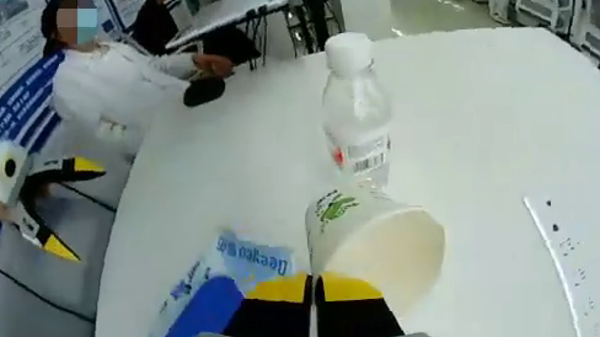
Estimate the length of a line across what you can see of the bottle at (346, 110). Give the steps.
True span ≈ 5.3 cm
Edges: (323, 110), (390, 110)
Span in the image = 390 - 323 = 67 px
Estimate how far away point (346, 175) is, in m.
0.238
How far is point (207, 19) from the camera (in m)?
0.501
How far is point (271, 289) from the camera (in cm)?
8.9
